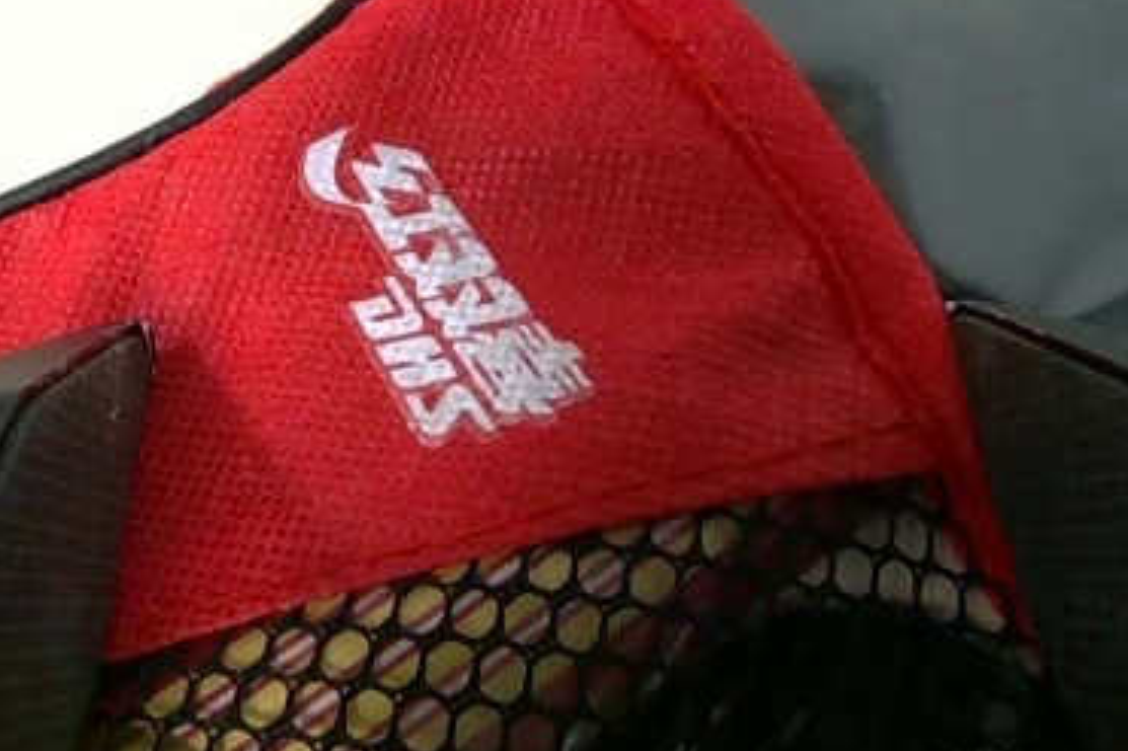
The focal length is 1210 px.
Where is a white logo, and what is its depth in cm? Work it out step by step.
Location: (463, 351)
Edge pixels: (354, 321), (488, 250)
Apparent span = √((488 - 354)² + (321 - 250)²) = 152 px
Real span ≈ 1.4 cm
Depth = focal length · real span / apparent span = 1210 · 1.4 / 152 = 11.1 cm
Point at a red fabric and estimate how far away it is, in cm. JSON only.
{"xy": [624, 138], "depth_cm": 10.7}
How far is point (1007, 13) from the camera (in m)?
0.117
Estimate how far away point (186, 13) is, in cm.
13.4
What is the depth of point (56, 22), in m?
0.138
